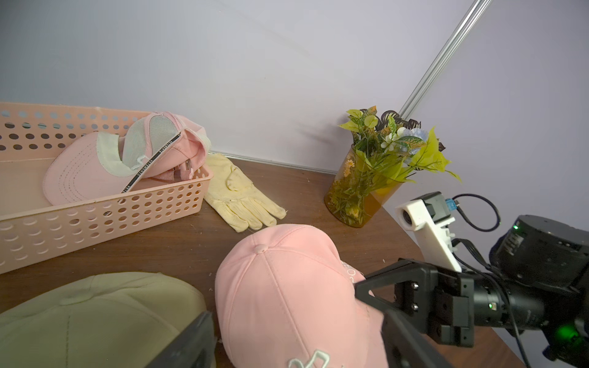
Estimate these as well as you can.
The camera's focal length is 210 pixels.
The vector from point (375, 150) to the pink cap at (286, 293) has a length of 437 mm.
Straight-line distance, point (235, 238) to point (257, 104): 333 mm.
Of point (482, 115) and the pink cap at (286, 293), the camera is closer to the pink cap at (286, 293).
Point (257, 104) lies at roughly 533 mm from the camera.
Of point (161, 98) and point (162, 155), the one sitting further away is point (161, 98).
In camera coordinates, point (235, 238) has a depth of 379 mm.
